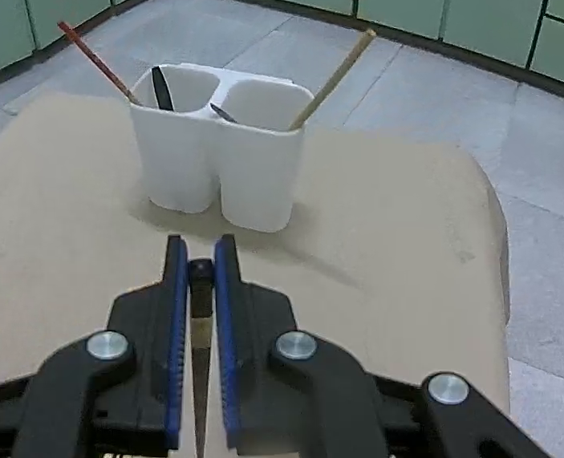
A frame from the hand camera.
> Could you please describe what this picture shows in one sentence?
A black gripper with blue-edged jaws grasps a thin, dark stick-like object above a tan surface, where a white two-compartment holder contains several slender items.
> Camera distance of the white two-cup holder @ (220, 160)? Round it. Tell me briefly.
I'd say 42cm.
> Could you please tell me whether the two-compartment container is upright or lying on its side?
Standing upright
> Let me check the distance from the white two-cup holder @ (220, 160) to the spot at pixel (453, 65). Round it. Tell me briefly.
Somewhere around 162cm.
> please estimate depth for the spot at pixel (148, 19)
Round it. Tell me briefly.
I'd estimate 191cm.
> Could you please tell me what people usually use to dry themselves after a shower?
A towel
> Estimate, in the real 3D scene, the distance from the spot at pixel (130, 419) to the spot at pixel (241, 309). Round it. Tell me briefly.
That's roughly 3cm.
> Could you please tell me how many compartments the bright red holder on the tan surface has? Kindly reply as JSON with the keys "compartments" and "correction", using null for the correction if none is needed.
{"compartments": 2, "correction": "The holder is white, not bright red."}
